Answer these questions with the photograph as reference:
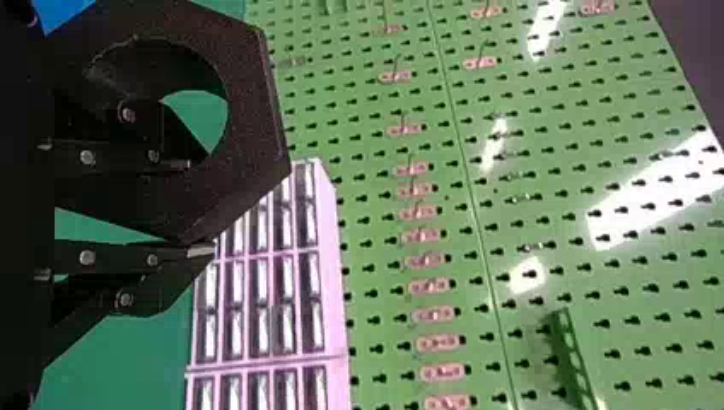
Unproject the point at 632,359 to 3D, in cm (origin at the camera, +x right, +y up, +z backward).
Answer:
(45.0, -25.4, -61.1)

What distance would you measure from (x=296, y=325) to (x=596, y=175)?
0.642 metres

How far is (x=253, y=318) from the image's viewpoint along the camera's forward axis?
22.43 inches

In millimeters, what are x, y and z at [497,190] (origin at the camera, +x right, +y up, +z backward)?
(272, 36, -748)

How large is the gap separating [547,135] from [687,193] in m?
0.274

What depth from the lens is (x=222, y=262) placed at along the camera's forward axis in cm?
60.8

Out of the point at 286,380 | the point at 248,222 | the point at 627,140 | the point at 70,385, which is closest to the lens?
the point at 70,385

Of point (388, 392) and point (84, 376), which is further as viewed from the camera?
point (388, 392)

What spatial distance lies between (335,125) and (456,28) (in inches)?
15.49

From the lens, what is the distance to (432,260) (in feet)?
2.348

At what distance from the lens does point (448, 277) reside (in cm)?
70.0

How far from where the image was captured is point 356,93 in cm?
88.0

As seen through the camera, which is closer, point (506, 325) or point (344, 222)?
point (506, 325)

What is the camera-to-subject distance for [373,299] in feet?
2.309

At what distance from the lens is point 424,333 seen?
67.0 cm

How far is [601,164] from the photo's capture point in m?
0.744

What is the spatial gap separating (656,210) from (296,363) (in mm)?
708

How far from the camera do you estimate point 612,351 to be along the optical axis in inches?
24.67

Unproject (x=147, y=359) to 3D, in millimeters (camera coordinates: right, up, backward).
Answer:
(-282, -197, -476)

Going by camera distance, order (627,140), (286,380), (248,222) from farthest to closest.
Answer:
1. (627,140)
2. (248,222)
3. (286,380)

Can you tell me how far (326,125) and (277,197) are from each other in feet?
0.950

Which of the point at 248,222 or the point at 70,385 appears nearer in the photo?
the point at 70,385

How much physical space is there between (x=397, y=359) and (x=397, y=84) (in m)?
0.604
